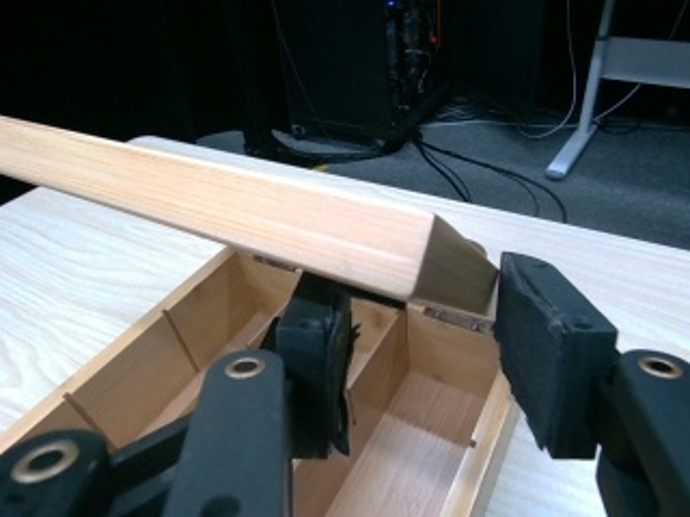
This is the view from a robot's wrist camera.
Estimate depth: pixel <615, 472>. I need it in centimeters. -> 6.3 centimeters
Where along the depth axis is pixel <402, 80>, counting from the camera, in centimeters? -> 186.6 centimeters
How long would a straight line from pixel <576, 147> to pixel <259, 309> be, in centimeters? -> 165.4 centimeters
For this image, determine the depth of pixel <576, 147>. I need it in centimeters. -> 167.4 centimeters
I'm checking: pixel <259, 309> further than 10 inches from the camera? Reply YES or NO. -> YES
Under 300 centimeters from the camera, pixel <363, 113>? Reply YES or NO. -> YES
